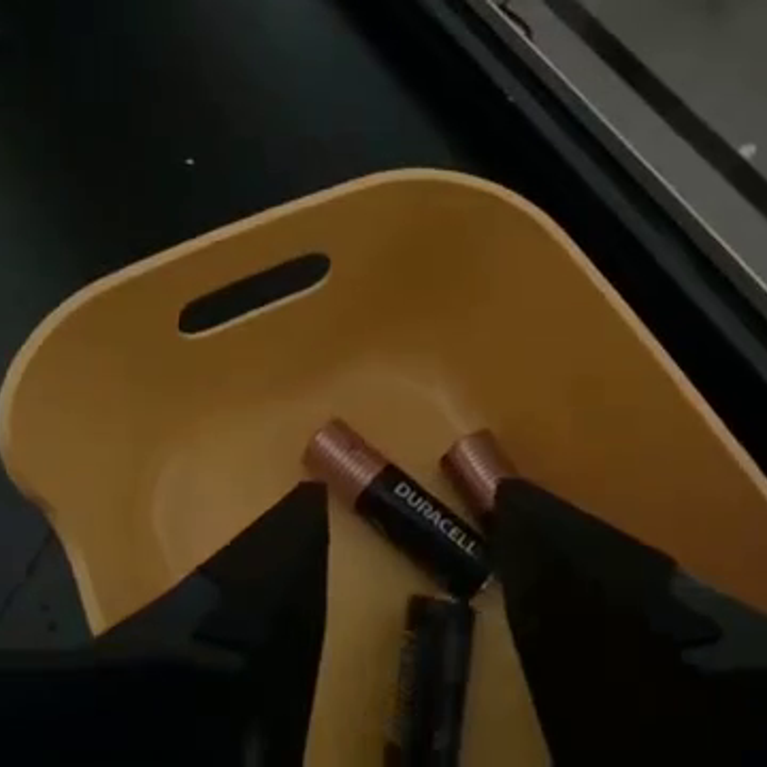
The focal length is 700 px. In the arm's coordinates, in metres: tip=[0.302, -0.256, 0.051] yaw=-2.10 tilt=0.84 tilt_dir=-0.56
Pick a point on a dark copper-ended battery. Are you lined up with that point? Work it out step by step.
Dark copper-ended battery: at (416, 518)
Going straight down, the gripper lands at: (377, 577)
Offset right in the picture ≈ 0.008 m
Offset up in the picture ≈ 0.010 m
Picture right, in the arm's axes = (cos(yaw), sin(yaw)) = (cos(-2.10), sin(-2.10)) = (-0.505, -0.863)
Picture up, in the arm's axes = (-sin(yaw), cos(yaw)) = (0.863, -0.505)
Move = offset right · picture right + offset up · picture up = 0.008 · (-0.505, -0.863) + 0.010 · (0.863, -0.505) = (0.005, -0.012) m
New position = tip + move = (0.302, -0.256) + (0.005, -0.012) = (0.307, -0.268) m
Distance to move = √(0.005² + (-0.012)²) = 0.013 m
Lined up (within 0.02 m)? 0.013 < 0.02, so yes
